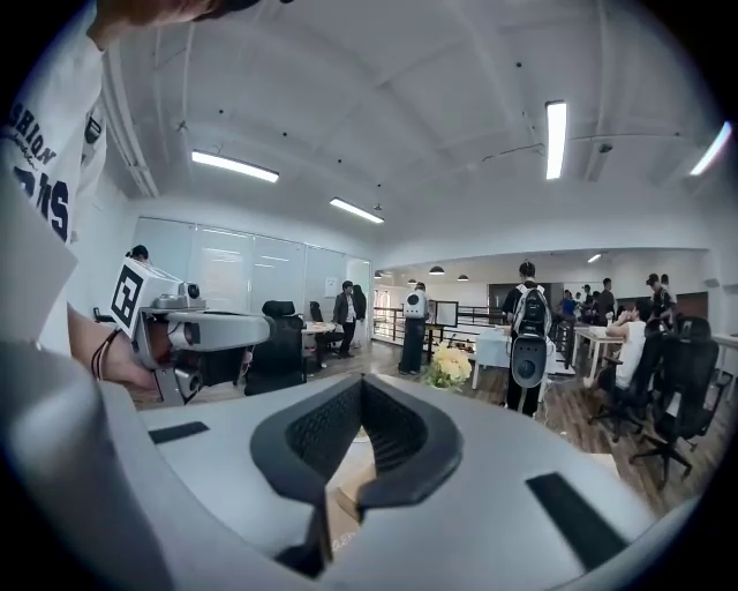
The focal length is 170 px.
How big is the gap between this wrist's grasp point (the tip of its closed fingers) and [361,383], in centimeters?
1.0

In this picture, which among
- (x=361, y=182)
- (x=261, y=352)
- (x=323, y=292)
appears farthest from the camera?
(x=323, y=292)

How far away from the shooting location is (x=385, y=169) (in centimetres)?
267.2

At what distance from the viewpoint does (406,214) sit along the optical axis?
3.846 metres

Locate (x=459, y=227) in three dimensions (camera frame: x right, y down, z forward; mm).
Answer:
(1794, -1253, 3048)

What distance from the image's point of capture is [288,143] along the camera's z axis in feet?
6.591

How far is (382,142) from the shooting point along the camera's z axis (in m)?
2.115

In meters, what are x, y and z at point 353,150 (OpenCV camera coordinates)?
(-0.221, -2.221, 2.280)

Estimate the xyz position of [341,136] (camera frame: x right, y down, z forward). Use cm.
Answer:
(-37.0, -224.7, 200.4)

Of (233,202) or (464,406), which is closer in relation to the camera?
(464,406)

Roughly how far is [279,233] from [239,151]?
1.597 meters

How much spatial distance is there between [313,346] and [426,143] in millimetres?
3897

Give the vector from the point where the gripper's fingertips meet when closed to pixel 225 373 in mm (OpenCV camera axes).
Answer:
(-148, 36, 41)

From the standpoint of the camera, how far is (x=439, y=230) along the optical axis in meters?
3.335

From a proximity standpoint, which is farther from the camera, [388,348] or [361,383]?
[388,348]

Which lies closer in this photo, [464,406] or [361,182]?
[464,406]

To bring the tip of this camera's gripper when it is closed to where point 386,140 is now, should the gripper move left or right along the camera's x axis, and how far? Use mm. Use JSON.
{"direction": "right", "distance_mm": 291}

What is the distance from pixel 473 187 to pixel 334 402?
3.940 m

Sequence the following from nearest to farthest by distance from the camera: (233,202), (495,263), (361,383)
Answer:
(361,383), (233,202), (495,263)

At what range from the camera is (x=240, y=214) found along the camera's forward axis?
8.229ft

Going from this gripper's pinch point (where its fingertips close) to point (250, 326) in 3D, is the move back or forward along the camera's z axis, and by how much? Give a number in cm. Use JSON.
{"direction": "forward", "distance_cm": 3.0}

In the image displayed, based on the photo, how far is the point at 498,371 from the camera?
2329mm

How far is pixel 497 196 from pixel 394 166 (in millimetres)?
1931

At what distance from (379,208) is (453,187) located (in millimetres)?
1622

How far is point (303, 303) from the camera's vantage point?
3340mm

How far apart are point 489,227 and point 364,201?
262.0cm

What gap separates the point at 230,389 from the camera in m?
1.676
